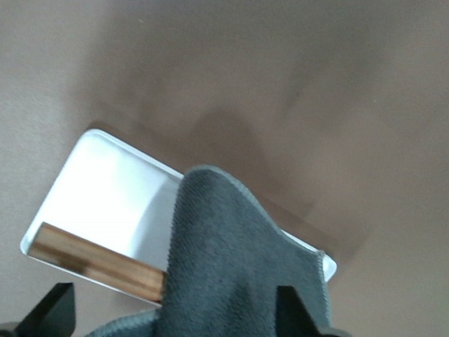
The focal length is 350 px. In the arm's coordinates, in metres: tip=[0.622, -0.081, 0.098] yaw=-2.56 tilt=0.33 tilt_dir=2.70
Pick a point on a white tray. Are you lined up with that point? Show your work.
White tray: at (110, 211)
Spot straight below the gripper: (175, 306)
Error right in the picture ≈ -0.034 m
Error up in the picture ≈ 0.006 m
Picture right, in the arm's axes = (cos(yaw), sin(yaw)) = (cos(-2.56), sin(-2.56)) = (-0.836, -0.549)
Picture up, in the arm's axes = (-sin(yaw), cos(yaw)) = (0.549, -0.836)
Move = error right × picture right + error up × picture up = -0.034 × (-0.836, -0.549) + 0.006 × (0.549, -0.836) = (0.032, 0.014) m
Target = tip + move = (0.622, -0.081) + (0.032, 0.014) = (0.654, -0.067) m
Distance to move = √(0.032² + 0.014²) = 0.035 m
Lined up (within 0.02 m)? 0.035 ≥ 0.02, so no
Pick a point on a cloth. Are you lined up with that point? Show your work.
Cloth: at (226, 288)
Spot straight below the gripper: (175, 306)
Error right in the picture ≈ 0.026 m
Error up in the picture ≈ 0.005 m
Picture right, in the arm's axes = (cos(yaw), sin(yaw)) = (cos(-2.56), sin(-2.56)) = (-0.836, -0.549)
Picture up, in the arm's axes = (-sin(yaw), cos(yaw)) = (0.549, -0.836)
Move = error right × picture right + error up × picture up = 0.026 × (-0.836, -0.549) + 0.005 × (0.549, -0.836) = (-0.019, -0.018) m
Target = tip + move = (0.622, -0.081) + (-0.019, -0.018) = (0.603, -0.099) m
Distance to move = √((-0.019)² + (-0.018)²) = 0.026 m
Lined up (within 0.02 m)? 0.026 ≥ 0.02, so no
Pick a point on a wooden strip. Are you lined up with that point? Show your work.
Wooden strip: at (97, 263)
Spot straight below the gripper: (175, 306)
Error right in the picture ≈ -0.032 m
Error up in the picture ≈ 0.031 m
Picture right, in the arm's axes = (cos(yaw), sin(yaw)) = (cos(-2.56), sin(-2.56)) = (-0.836, -0.549)
Picture up, in the arm's axes = (-sin(yaw), cos(yaw)) = (0.549, -0.836)
Move = error right × picture right + error up × picture up = -0.032 × (-0.836, -0.549) + 0.031 × (0.549, -0.836) = (0.044, -0.008) m
Target = tip + move = (0.622, -0.081) + (0.044, -0.008) = (0.666, -0.089) m
Distance to move = √(0.044² + (-0.008)²) = 0.045 m
Lined up (within 0.02 m)? 0.045 ≥ 0.02, so no
